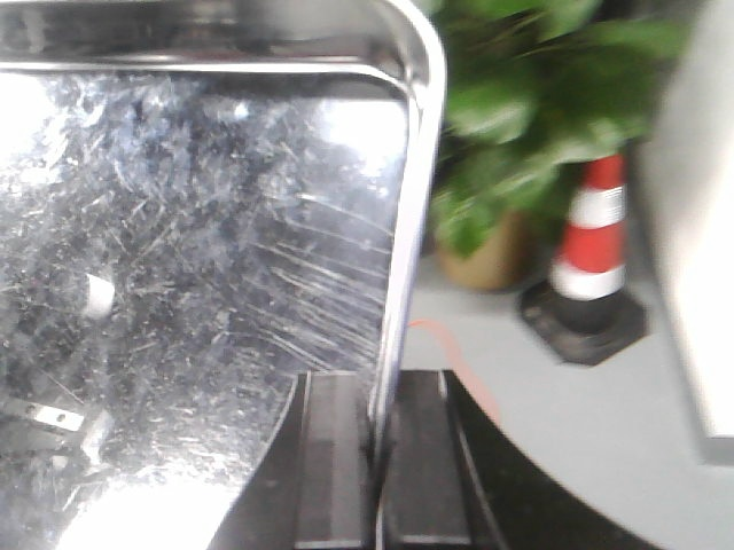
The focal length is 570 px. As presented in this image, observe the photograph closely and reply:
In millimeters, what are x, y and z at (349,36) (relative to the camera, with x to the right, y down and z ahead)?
(-6, -70, 183)

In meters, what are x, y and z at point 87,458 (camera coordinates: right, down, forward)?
(-0.087, 0.063, 0.177)

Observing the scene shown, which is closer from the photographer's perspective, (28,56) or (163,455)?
(163,455)

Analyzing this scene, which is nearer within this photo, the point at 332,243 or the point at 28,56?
the point at 332,243

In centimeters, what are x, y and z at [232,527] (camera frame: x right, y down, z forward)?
(-1.9, 3.8, 8.0)

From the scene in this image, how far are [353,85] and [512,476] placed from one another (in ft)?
0.47

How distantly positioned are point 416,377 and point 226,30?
14.7cm

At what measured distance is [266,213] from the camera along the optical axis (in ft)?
0.62

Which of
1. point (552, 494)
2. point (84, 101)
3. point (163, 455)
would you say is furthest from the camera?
point (84, 101)

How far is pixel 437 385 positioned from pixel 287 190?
99mm

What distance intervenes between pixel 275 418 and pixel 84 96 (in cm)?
14.0

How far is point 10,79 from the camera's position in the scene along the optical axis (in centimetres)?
22.6

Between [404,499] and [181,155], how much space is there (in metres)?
0.15

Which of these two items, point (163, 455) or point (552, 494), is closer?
point (552, 494)

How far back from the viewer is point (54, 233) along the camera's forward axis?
0.20 meters

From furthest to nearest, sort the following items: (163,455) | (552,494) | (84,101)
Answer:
(84,101) > (163,455) > (552,494)

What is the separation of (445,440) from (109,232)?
0.15 m

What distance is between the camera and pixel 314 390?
113 millimetres

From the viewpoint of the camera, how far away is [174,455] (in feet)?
0.56

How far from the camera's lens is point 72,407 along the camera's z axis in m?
0.19

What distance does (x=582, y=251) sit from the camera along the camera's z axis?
1218mm

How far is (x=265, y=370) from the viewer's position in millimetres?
177

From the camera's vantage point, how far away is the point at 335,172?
0.605 feet
